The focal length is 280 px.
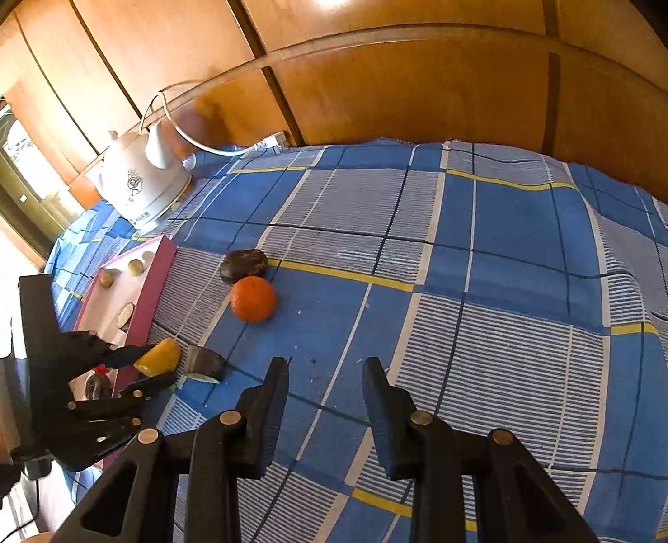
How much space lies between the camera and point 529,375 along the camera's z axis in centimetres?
15.0

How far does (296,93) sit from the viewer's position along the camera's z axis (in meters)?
0.36

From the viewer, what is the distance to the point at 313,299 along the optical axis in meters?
0.24

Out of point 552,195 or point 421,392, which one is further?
point 552,195

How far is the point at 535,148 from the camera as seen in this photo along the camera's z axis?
28.1 centimetres

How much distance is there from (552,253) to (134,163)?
0.57 m

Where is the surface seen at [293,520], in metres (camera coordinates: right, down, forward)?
(-0.026, 0.166, 0.129)

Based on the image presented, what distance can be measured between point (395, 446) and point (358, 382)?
0.12m

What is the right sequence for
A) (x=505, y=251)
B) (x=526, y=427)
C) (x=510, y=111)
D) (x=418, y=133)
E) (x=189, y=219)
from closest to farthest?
(x=526, y=427) < (x=505, y=251) < (x=510, y=111) < (x=418, y=133) < (x=189, y=219)

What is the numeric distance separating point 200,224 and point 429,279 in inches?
12.23

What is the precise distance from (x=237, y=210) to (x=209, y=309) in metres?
0.15

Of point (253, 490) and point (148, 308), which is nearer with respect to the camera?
point (253, 490)

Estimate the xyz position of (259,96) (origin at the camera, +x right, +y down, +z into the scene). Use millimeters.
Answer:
(-118, -289, 380)

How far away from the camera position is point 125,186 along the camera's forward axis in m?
0.35

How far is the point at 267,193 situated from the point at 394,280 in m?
0.22

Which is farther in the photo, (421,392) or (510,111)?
(510,111)

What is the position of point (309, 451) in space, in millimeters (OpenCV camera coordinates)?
(-16, 123, 161)

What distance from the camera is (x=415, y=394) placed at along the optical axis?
16.8 cm

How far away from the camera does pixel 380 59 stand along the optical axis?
0.28 metres

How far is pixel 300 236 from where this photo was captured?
0.29 metres

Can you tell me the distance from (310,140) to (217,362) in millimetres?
377

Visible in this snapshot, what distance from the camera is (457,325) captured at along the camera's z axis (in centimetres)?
18.9

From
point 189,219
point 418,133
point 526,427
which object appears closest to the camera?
point 526,427
